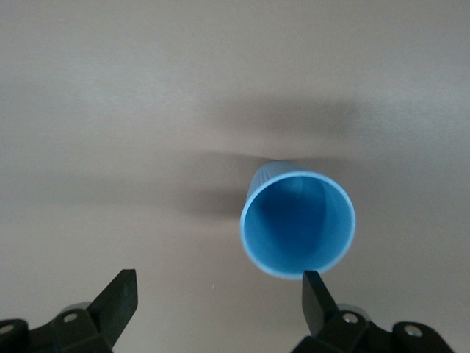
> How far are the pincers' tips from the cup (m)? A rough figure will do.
The gap from the gripper tips to the cup is around 0.14 meters.
